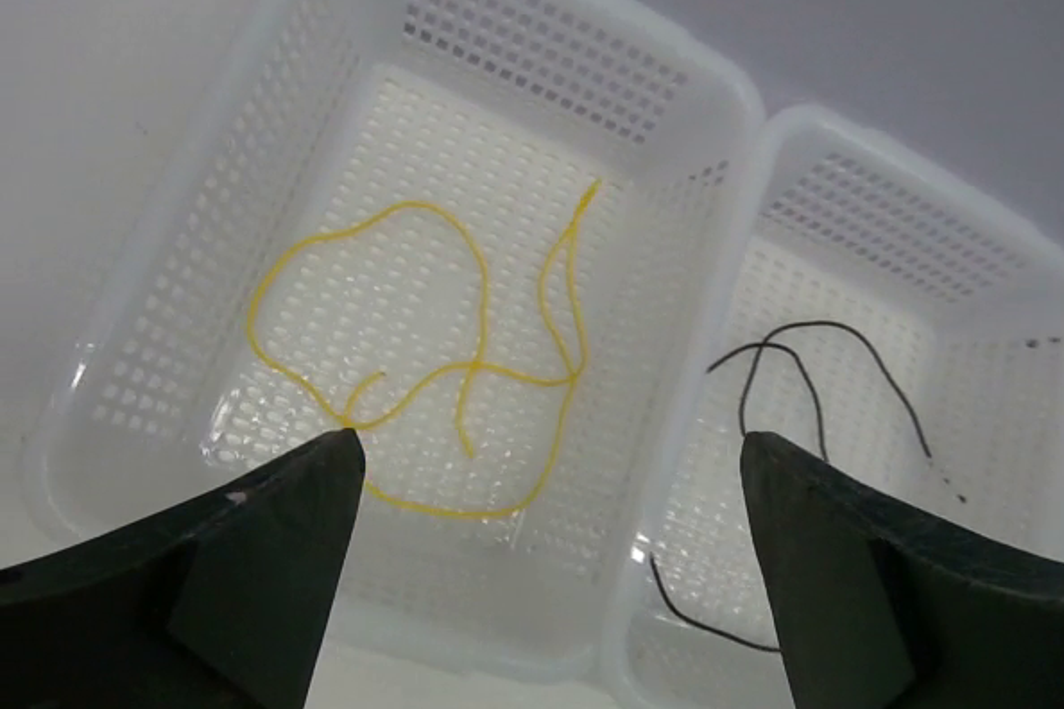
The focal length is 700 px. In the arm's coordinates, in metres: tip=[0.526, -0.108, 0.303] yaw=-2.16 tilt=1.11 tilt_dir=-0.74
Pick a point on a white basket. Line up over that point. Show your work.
White basket: at (432, 63)
Spot straight below the gripper: (427, 484)
Offset right in the picture ≈ -0.009 m
Offset up in the picture ≈ 0.260 m
Picture right, in the arm's axes = (cos(yaw), sin(yaw)) = (cos(-2.16), sin(-2.16)) = (-0.556, -0.831)
Picture up, in the arm's axes = (-sin(yaw), cos(yaw)) = (0.831, -0.556)
Move = offset right × picture right + offset up × picture up = -0.009 × (-0.556, -0.831) + 0.260 × (0.831, -0.556) = (0.221, -0.137) m
New position = tip + move = (0.526, -0.108) + (0.221, -0.137) = (0.747, -0.245) m
Length of the move = √(0.221² + (-0.137)²) = 0.260 m
Lined up before moving (within 0.02 m)? 0.260 ≥ 0.02, so no
